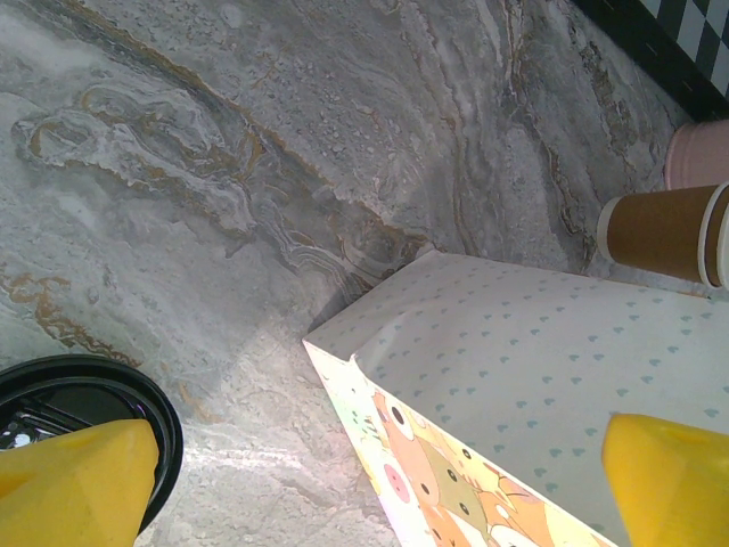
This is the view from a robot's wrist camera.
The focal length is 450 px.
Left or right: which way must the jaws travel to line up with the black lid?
Left, that's it.
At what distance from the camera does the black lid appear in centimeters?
That's 18.7 centimetres.
